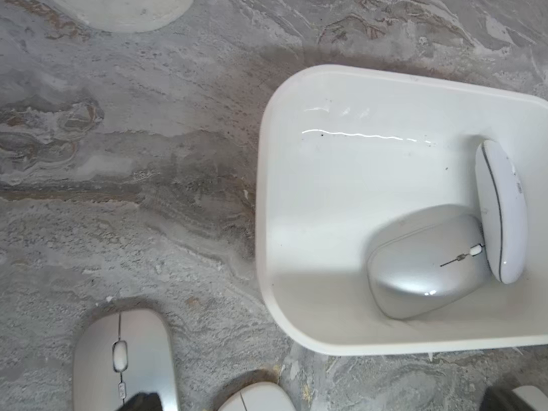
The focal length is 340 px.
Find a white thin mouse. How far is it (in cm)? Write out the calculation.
Pixel: (500, 209)
Edge pixels: (481, 211), (526, 206)
Apparent span = √((526 − 481)² + (211 − 206)²) = 45 px
Actual span ≈ 3.7 cm
Distance from the camera = focal length × actual span / apparent span = 340 × 3.7 / 45 = 28.0 cm
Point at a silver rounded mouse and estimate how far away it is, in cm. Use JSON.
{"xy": [425, 262], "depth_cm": 25.8}
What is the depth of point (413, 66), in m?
0.303
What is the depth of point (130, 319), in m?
0.210
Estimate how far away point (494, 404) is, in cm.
8.8
